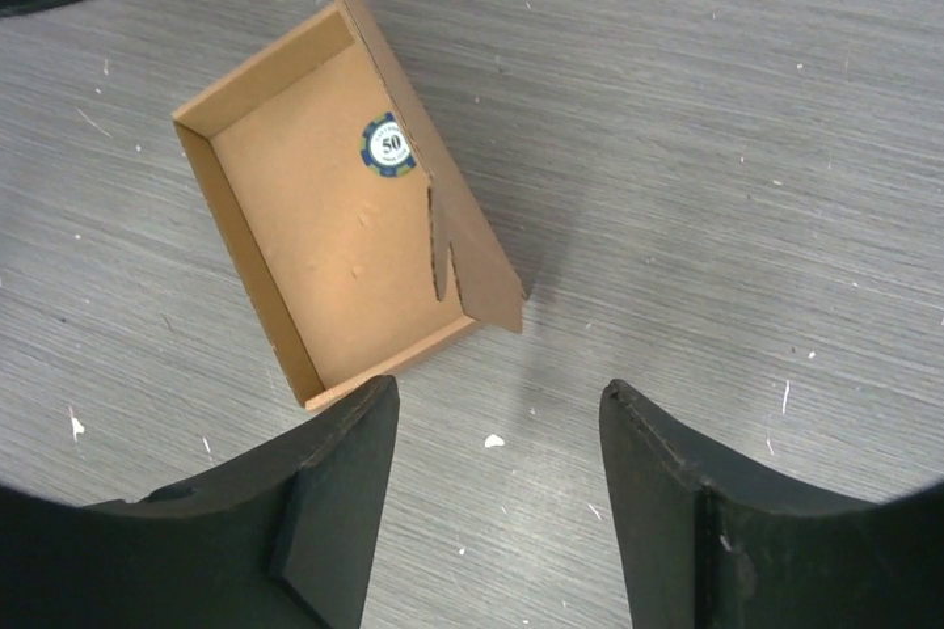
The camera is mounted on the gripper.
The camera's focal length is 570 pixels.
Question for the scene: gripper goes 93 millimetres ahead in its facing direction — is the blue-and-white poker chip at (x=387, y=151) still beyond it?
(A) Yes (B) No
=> A
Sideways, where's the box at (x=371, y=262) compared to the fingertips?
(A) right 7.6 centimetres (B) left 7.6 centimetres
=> B
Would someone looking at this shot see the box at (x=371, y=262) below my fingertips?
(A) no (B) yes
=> A
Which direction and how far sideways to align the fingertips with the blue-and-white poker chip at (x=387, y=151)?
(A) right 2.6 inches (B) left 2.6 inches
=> B
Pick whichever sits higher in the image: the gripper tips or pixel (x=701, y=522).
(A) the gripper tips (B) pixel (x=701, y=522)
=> A
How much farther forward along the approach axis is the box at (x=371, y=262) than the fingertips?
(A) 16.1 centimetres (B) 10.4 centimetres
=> A
